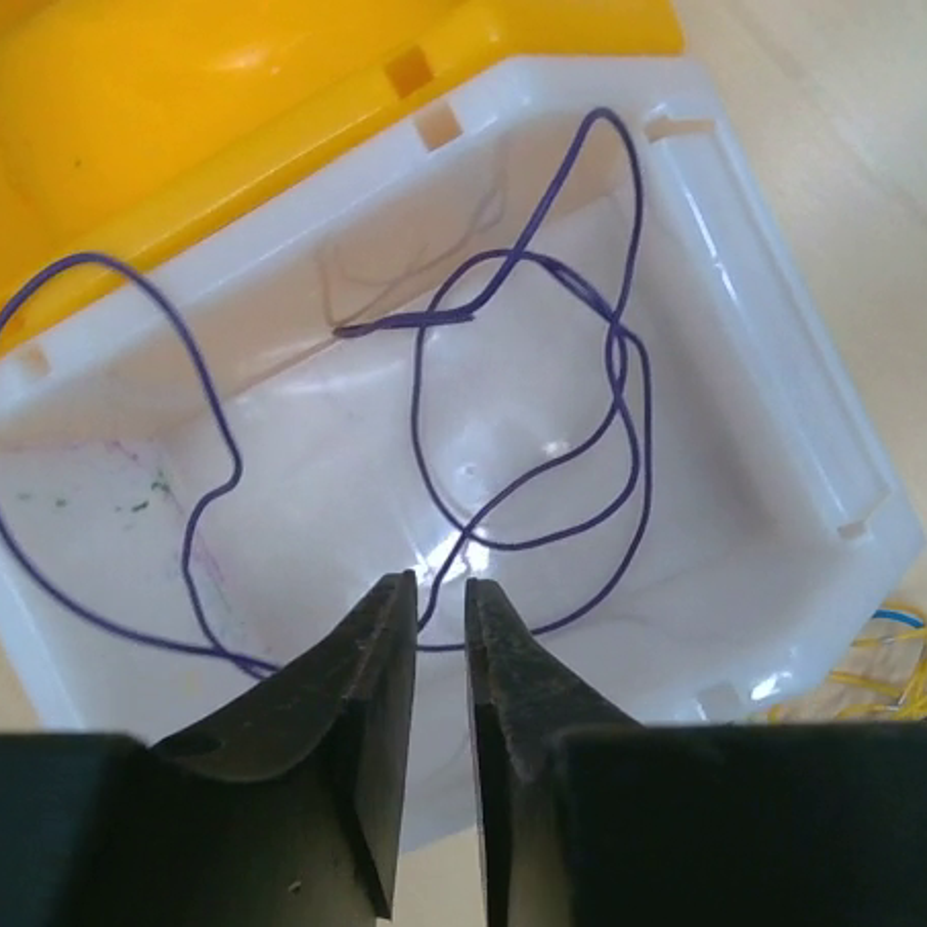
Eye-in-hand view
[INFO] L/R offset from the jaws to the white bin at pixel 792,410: 7.3 centimeters right
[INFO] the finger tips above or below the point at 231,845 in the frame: above
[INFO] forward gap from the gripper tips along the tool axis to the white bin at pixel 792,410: 3.8 centimeters
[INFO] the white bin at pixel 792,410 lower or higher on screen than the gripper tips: higher
